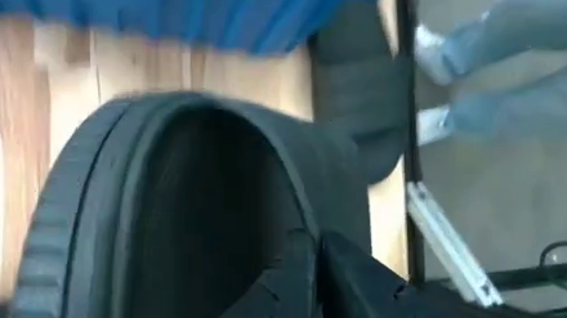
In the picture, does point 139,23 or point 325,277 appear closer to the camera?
point 325,277

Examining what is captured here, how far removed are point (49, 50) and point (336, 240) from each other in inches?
13.94

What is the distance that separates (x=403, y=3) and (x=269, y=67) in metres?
0.169

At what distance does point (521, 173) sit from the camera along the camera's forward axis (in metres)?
1.469

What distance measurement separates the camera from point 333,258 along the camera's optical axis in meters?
0.086

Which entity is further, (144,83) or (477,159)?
(477,159)

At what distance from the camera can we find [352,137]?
15.89 inches

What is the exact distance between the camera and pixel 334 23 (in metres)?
0.394

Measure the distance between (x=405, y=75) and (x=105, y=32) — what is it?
0.931 feet

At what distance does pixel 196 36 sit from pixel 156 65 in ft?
0.167

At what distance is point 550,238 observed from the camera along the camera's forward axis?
1.476 metres

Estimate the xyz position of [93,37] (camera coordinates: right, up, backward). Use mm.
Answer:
(-166, 106, -370)

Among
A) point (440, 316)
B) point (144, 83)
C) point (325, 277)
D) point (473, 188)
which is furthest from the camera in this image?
point (473, 188)

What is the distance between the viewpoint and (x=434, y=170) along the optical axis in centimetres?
135.5

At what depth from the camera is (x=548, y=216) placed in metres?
1.484

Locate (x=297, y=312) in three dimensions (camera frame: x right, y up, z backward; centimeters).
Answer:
(0.2, -2.4, -6.3)

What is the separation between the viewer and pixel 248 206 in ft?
0.472
